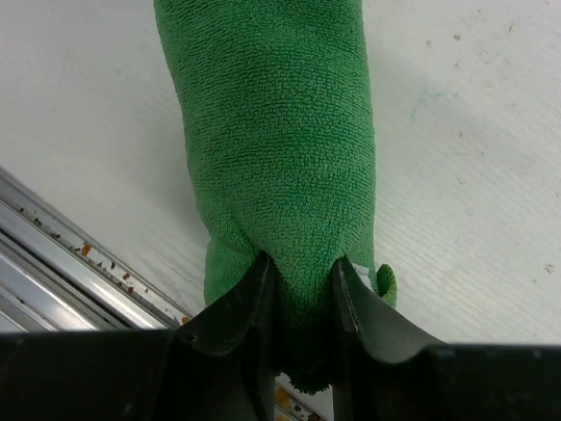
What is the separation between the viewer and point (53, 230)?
0.190m

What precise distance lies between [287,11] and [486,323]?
154 millimetres

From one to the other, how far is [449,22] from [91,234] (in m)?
0.203

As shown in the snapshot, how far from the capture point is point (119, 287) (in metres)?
0.185

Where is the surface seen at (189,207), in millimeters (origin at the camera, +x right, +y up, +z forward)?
(-41, 1, 190)

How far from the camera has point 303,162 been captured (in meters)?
0.127

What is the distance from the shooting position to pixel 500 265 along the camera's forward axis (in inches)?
7.18

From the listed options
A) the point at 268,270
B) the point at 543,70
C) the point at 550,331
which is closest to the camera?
the point at 268,270

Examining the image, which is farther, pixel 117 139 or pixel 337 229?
pixel 117 139

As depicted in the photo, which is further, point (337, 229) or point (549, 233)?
point (549, 233)

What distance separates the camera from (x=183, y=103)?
145 mm

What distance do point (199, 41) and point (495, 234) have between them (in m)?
0.152

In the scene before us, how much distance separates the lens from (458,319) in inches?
7.03

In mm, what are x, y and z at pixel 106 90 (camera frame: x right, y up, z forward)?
(-83, 57, 201)

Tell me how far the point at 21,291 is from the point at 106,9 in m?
0.140

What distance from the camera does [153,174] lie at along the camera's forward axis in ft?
0.633

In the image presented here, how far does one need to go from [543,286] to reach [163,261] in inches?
6.86

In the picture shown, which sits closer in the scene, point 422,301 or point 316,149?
point 316,149

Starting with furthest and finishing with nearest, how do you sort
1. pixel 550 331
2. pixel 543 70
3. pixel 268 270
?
pixel 543 70 → pixel 550 331 → pixel 268 270

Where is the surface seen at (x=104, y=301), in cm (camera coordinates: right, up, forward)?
(-7.7, -4.0, 18.3)

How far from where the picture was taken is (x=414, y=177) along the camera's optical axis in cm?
19.0

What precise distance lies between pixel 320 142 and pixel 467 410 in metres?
0.102

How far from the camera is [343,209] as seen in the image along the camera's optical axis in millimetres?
129
